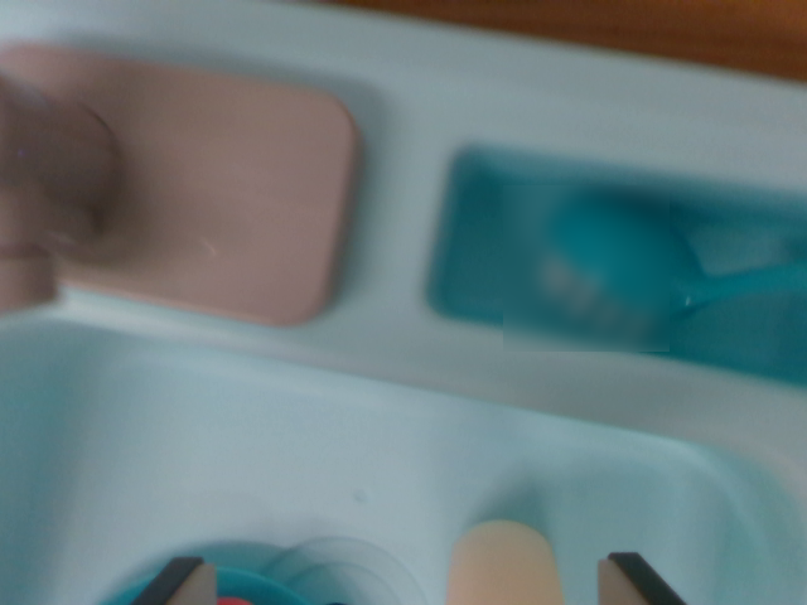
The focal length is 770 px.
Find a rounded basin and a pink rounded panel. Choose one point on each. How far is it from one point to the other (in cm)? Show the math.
Rounded basin: at (315, 468), depth ≈ 23.3 cm
Pink rounded panel: at (221, 182), depth ≈ 15.5 cm
Difference in the image plane ≈ 7.4 cm
Depth difference = 23.3 − 15.5 = 7.8 cm
Distance = √(difference in the image plane² + depth difference²) = √(7.4² + 7.8²) = 10.8 cm
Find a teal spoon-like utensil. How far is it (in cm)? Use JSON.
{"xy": [618, 271], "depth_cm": 17.4}
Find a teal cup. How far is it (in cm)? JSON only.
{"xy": [246, 585], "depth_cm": 22.1}
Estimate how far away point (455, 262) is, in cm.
19.7
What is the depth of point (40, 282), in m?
0.129
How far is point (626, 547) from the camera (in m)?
0.227
